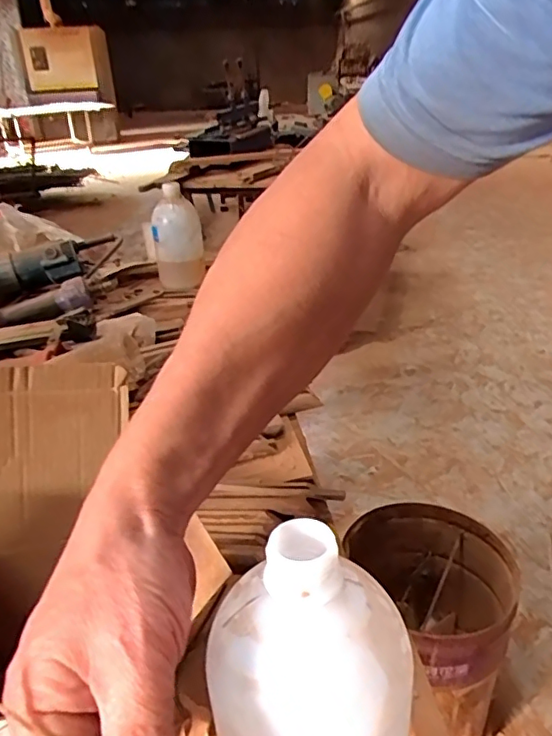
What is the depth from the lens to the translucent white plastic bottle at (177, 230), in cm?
112.0
